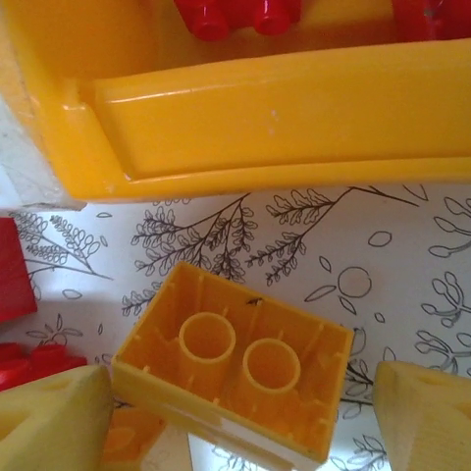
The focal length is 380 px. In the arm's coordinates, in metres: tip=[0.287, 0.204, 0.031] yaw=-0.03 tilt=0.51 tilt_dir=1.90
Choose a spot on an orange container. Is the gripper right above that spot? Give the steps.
Orange container: pixel (314, 109)
Where the gripper would land: (243, 381)
Gap right in the image ≈ 0.018 m
Gap up in the image ≈ 0.057 m
Image right, in the arm's axes = (cos(yaw), sin(yaw)) = (cos(-0.03), sin(-0.03)) = (1.000, -0.030)
Image up, in the arm's axes = (-sin(yaw), cos(yaw)) = (0.030, 1.000)
Move = gap right × image right + gap up × image up = 0.018 × (1.000, -0.030) + 0.057 × (0.030, 1.000) = (0.020, 0.056) m
Goal = tip + move = (0.287, 0.204) + (0.020, 0.056) = (0.307, 0.260) m
Distance to move = √(0.020² + 0.056²) = 0.059 m
Lined up (within 0.02 m)? 0.059 ≥ 0.02, so no
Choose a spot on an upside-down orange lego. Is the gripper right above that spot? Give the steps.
Upside-down orange lego: pixel (234, 368)
Where the gripper would land: (243, 381)
Gap right in the image ≈ -0.002 m
Gap up in the image ≈ 0.003 m
Image right, in the arm's axes = (cos(yaw), sin(yaw)) = (cos(-0.03), sin(-0.03)) = (1.000, -0.030)
Image up, in the arm's axes = (-sin(yaw), cos(yaw)) = (0.030, 1.000)
Move = gap right × image right + gap up × image up = -0.002 × (1.000, -0.030) + 0.003 × (0.030, 1.000) = (-0.002, 0.003) m
Goal = tip + move = (0.287, 0.204) + (-0.002, 0.003) = (0.285, 0.207) m
Distance to move = √((-0.002)² + 0.003²) = 0.004 m
Lined up (within 0.02 m)? 0.004 < 0.02, so yes
